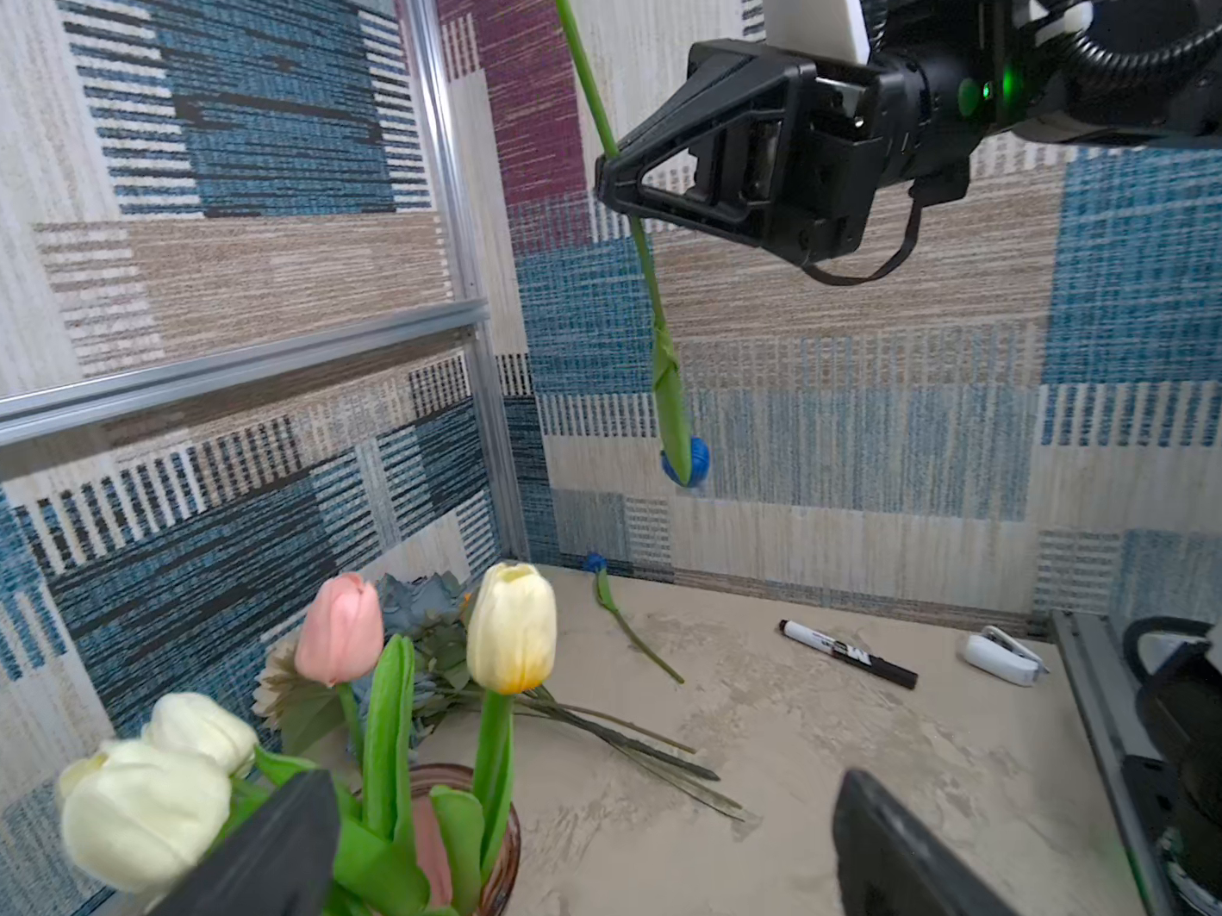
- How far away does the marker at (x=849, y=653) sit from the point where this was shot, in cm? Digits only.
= 61.3
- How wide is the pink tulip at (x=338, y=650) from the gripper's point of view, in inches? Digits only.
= 1.3
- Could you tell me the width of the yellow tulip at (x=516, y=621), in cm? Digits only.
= 3.1
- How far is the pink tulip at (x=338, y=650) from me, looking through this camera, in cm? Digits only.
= 23.7
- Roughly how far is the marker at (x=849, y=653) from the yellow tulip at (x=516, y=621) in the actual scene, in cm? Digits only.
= 52.5
